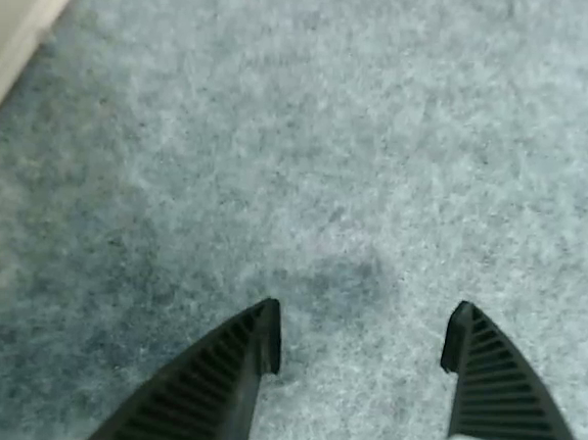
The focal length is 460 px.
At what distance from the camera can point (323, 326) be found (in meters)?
0.14

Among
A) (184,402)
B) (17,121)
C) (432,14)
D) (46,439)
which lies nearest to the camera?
(184,402)

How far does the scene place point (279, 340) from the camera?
124mm

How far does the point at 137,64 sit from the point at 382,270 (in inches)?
4.19

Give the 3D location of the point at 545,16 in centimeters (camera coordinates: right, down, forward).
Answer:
(10.1, -8.1, 18.1)

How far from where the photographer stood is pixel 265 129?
156 mm

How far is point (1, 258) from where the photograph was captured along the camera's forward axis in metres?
0.14

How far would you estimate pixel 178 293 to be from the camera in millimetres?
140

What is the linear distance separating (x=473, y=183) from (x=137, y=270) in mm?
115

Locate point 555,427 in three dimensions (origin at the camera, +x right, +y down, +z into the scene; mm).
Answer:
(46, 37, 79)

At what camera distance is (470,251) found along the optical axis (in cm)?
15.4

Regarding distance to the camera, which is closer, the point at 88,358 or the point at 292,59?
the point at 88,358

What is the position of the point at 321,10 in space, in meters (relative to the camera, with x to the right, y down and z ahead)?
(0.010, -0.077, 0.171)

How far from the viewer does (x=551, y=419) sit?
0.265ft

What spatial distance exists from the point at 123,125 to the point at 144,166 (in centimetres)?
1.6

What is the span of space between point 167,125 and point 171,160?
0.041 ft

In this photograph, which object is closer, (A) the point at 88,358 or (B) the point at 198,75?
(A) the point at 88,358

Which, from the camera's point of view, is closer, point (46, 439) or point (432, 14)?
point (46, 439)

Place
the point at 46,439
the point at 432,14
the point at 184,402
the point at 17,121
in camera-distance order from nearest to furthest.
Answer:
the point at 184,402 < the point at 46,439 < the point at 17,121 < the point at 432,14

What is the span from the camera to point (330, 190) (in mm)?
153

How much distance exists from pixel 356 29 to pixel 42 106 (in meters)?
0.11

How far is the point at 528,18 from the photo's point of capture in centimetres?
18.0

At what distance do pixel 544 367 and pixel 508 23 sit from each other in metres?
0.13
